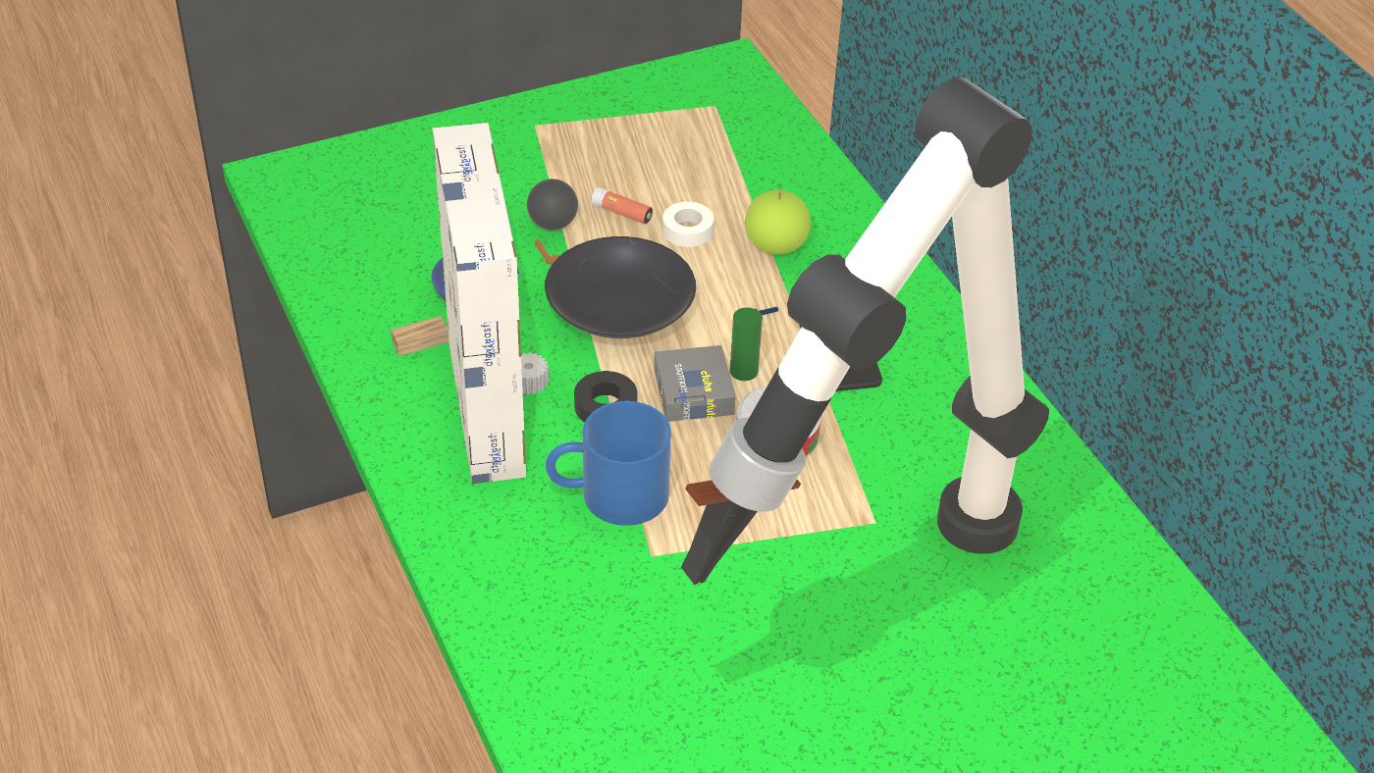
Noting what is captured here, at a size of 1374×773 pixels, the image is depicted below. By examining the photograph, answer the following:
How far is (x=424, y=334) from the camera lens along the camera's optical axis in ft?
6.718

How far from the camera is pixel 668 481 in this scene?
74.52 inches

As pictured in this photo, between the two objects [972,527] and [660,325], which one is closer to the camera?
[972,527]

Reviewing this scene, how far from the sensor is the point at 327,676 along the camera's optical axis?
2.569m

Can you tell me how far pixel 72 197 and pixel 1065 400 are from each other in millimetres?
1812

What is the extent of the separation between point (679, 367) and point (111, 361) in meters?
1.316

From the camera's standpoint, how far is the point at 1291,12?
1.750 m

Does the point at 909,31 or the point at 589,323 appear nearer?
the point at 589,323

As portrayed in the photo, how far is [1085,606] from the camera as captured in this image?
1831mm

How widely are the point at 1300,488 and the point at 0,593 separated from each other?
68.06 inches

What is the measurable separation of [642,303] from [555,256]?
12.2 cm

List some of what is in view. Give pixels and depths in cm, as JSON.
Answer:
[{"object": "cylinder", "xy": [746, 343], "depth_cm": 200.0}]

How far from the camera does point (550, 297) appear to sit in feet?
6.815

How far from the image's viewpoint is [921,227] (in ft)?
4.730

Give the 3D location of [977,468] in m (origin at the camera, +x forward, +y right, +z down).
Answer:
(1.818, 0.274, 0.077)

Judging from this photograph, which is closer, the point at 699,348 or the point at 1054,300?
the point at 699,348

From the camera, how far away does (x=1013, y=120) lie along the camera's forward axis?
144.9cm

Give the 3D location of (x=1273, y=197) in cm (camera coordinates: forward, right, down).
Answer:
(182.2, 55.3, -17.8)
